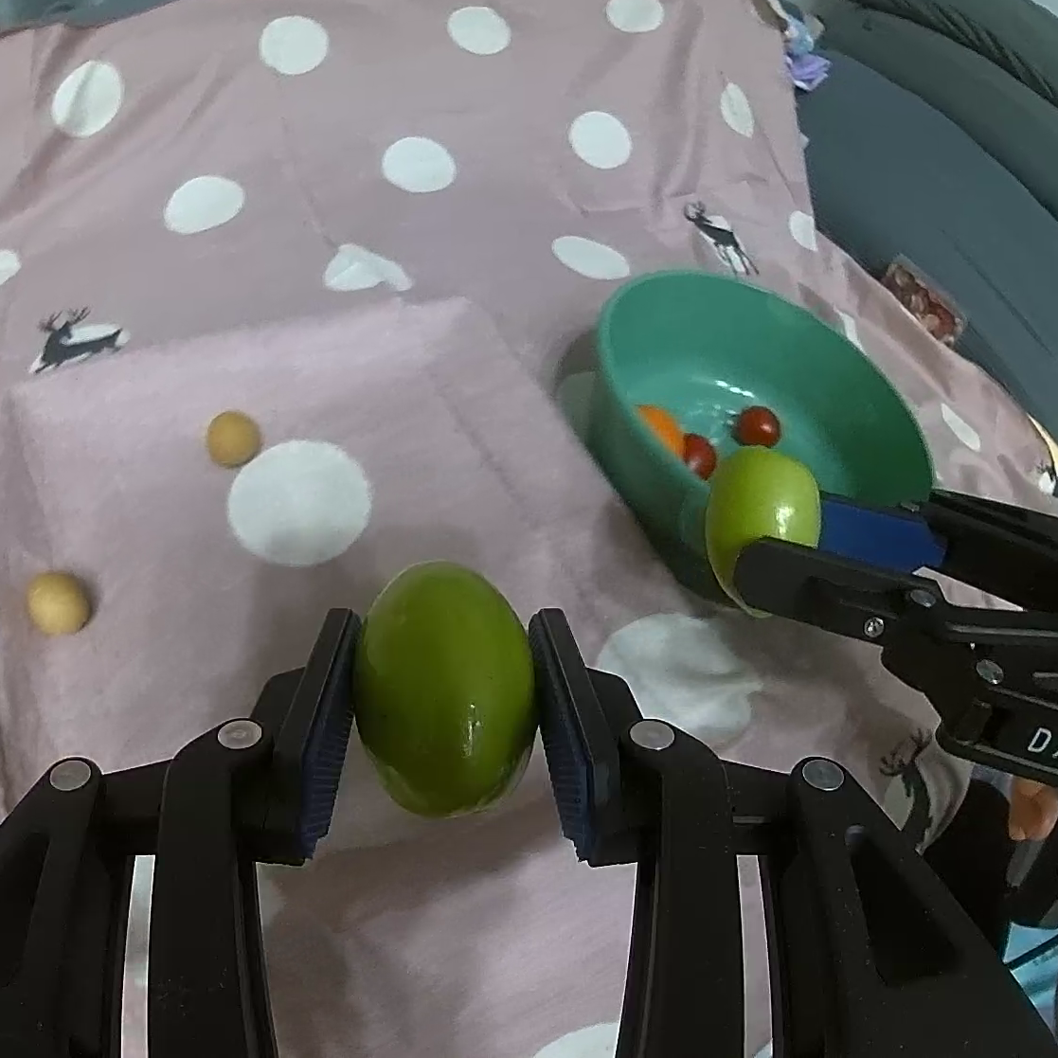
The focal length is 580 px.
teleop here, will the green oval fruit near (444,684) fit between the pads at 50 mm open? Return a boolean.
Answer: true
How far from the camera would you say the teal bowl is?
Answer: 340 mm
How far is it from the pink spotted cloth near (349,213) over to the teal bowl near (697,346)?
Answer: 292 mm
